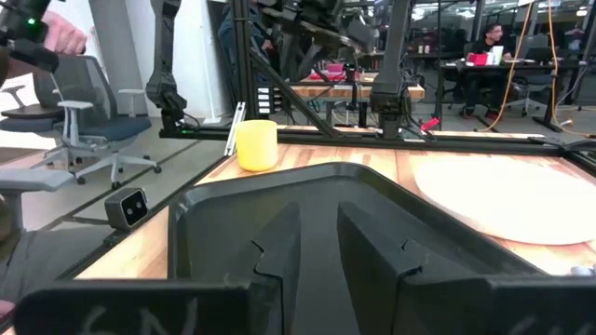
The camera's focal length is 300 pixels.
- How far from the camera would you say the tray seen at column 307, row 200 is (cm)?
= 49.5
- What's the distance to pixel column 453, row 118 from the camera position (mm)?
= 3679
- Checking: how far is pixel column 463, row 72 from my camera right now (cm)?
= 341.9
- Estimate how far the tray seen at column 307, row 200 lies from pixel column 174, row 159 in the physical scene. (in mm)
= 2846
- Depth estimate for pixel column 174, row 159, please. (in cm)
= 304.5
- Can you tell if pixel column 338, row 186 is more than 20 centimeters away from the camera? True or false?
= True
